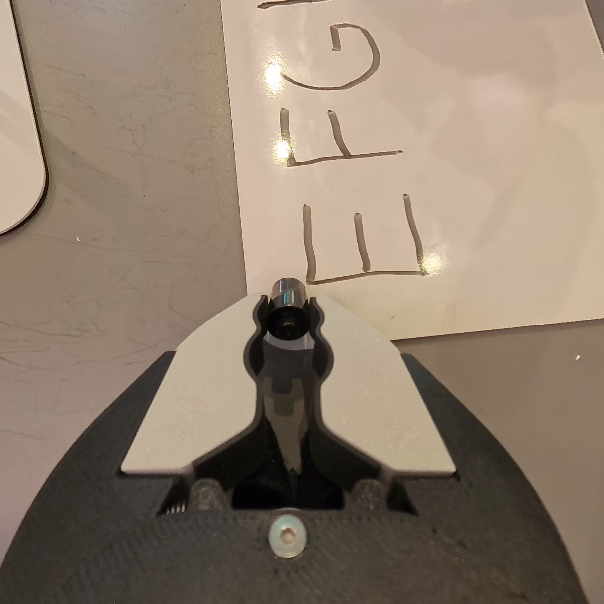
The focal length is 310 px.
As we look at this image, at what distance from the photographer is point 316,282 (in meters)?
0.153

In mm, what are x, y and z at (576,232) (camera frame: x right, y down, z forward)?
(147, -35, 176)

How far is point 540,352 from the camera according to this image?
0.156 m

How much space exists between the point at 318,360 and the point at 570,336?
0.140m

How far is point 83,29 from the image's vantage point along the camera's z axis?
177 mm

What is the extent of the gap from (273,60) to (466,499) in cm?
21.9

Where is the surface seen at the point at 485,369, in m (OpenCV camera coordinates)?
(0.088, 0.034, 0.151)

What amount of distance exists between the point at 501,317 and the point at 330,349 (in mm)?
112

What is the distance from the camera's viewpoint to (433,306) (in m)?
0.156

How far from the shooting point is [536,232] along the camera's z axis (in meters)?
0.174

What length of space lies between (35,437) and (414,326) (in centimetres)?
17.5

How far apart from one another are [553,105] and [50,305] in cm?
29.2

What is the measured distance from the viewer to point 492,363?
0.152 metres

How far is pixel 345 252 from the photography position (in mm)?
159

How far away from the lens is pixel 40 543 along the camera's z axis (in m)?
0.047

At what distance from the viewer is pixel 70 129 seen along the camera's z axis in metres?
0.161

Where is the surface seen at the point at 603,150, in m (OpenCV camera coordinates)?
(0.172, -0.084, 0.192)

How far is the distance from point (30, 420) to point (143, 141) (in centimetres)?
14.3
